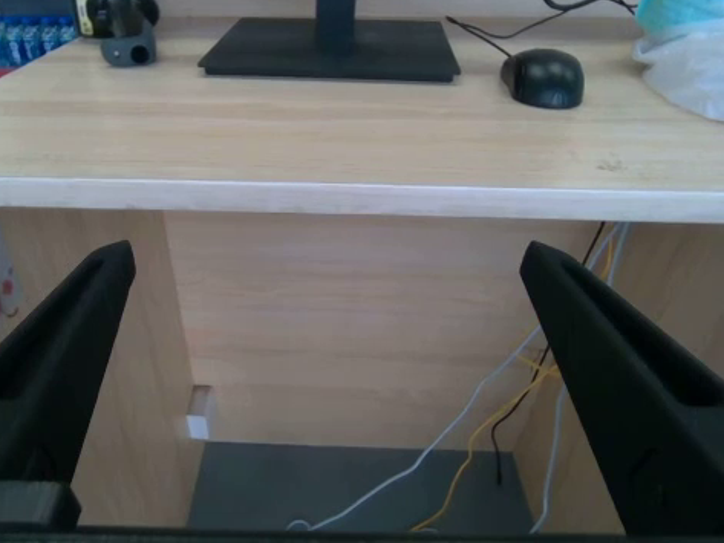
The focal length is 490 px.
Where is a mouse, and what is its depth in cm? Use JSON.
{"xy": [542, 75], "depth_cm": 37.2}
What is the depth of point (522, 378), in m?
1.011
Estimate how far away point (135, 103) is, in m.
0.389
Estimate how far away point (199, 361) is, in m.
1.063
